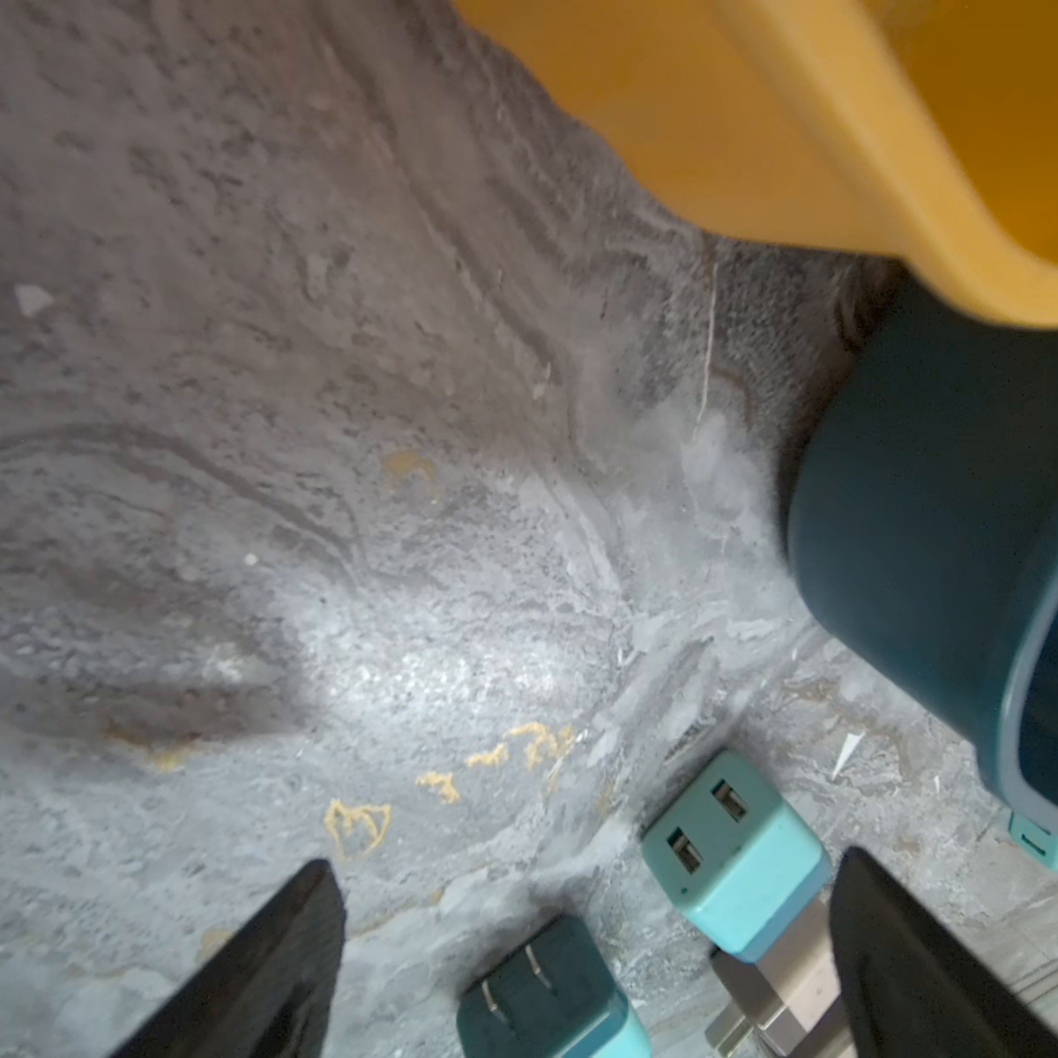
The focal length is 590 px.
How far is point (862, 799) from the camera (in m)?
0.231
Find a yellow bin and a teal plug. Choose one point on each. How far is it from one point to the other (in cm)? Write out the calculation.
Yellow bin: at (1027, 100), depth ≈ 9.5 cm
Teal plug: at (739, 861), depth ≈ 15.5 cm
Offset across the image ≈ 14.8 cm
Depth offset = 15.5 - 9.5 = 6.0 cm
Total distance = sqrt(offset across the image^2 + depth offset^2) = sqrt(14.8^2 + 6.0^2) = 16.0 cm
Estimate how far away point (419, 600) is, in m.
0.114
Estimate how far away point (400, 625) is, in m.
0.114
